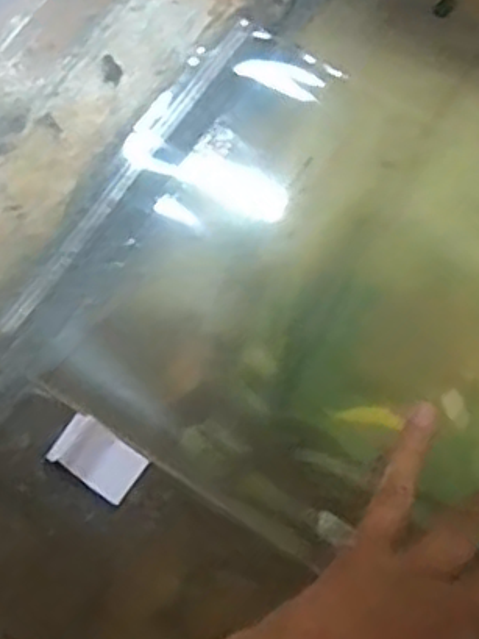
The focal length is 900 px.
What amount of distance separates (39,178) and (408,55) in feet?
0.73

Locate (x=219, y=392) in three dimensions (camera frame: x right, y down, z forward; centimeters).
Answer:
(-1.0, 3.7, 45.1)

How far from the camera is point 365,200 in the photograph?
48.8 cm

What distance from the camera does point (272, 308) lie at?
18.40 inches

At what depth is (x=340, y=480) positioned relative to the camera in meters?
0.44

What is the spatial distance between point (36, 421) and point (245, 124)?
202mm

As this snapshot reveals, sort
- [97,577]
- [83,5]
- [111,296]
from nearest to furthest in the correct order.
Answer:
[97,577] < [111,296] < [83,5]

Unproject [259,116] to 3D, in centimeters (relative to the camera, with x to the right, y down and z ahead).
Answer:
(1.1, -11.6, 51.0)

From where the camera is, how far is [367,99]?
1.681 feet

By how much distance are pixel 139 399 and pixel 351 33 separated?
25.1 cm

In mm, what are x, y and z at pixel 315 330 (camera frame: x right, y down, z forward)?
(40, 6, 469)

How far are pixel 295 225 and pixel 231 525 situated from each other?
0.16m

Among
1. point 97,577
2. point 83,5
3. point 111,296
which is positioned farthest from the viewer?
point 83,5

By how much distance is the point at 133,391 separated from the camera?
0.45 m

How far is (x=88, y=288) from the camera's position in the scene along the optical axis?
18.36 inches

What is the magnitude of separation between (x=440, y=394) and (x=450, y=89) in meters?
0.70

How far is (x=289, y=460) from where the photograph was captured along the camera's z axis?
17.45 inches

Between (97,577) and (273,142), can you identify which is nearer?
(97,577)

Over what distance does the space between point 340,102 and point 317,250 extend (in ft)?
0.31

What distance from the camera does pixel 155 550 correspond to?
42.4cm

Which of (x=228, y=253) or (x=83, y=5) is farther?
(x=83, y=5)

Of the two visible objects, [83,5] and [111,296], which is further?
[83,5]

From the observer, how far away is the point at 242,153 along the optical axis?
499 millimetres
